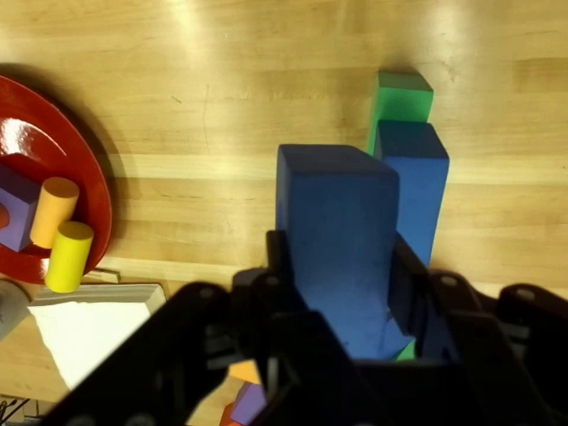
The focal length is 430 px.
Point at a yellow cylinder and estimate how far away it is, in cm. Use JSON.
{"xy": [73, 240], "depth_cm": 45.7}
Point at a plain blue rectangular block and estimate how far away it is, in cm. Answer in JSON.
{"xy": [336, 185], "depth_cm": 14.2}
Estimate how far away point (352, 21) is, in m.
0.352
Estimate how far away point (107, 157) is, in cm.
46.1
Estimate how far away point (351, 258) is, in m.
0.148
